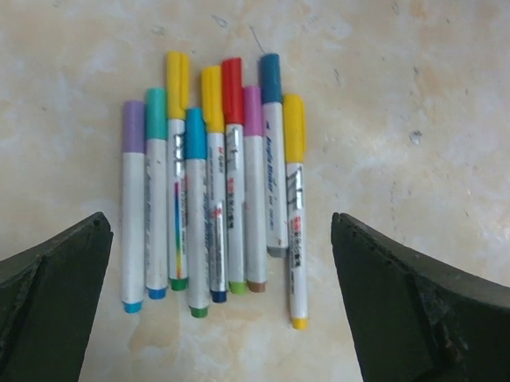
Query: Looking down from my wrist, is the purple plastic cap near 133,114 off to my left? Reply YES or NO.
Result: YES
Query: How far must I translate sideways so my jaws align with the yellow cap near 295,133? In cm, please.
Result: It's 4.5 cm right.
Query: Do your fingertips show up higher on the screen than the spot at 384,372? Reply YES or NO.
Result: YES.
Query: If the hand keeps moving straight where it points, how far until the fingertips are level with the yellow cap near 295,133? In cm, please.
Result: Close to 8.4 cm.
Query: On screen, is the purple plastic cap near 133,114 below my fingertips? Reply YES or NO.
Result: NO.
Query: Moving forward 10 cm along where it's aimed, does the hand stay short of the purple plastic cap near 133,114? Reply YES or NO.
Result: NO
